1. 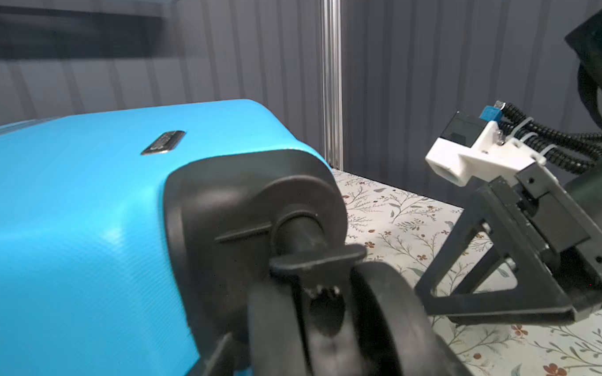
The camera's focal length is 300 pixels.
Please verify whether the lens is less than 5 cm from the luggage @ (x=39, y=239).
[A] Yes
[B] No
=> B
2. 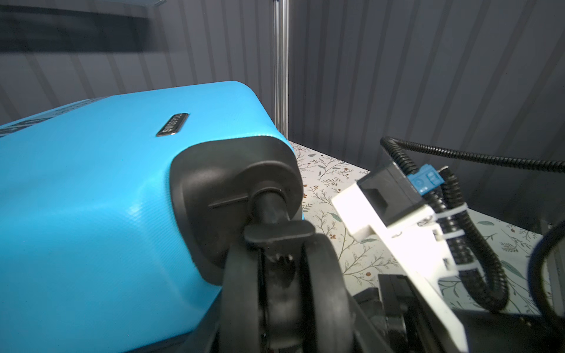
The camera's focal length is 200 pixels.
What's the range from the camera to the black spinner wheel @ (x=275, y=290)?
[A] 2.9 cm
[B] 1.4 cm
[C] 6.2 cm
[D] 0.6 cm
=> C
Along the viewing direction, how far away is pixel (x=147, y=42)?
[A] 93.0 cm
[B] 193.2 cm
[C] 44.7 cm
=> C
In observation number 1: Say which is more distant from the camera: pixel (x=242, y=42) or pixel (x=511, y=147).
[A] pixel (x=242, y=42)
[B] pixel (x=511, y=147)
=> A
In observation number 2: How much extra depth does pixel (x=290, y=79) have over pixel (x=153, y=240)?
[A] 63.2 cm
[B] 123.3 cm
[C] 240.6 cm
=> A
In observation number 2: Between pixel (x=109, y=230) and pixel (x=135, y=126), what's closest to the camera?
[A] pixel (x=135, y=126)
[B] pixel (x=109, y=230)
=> B
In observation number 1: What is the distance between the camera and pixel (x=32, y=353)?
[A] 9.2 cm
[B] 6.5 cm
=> A
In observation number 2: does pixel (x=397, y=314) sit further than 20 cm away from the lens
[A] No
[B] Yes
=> A
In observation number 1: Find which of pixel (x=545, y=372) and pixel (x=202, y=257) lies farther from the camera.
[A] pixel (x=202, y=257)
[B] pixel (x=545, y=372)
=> B
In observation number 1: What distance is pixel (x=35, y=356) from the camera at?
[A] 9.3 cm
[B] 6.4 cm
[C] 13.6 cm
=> A
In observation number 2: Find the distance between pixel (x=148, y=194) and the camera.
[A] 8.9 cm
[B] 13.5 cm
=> A
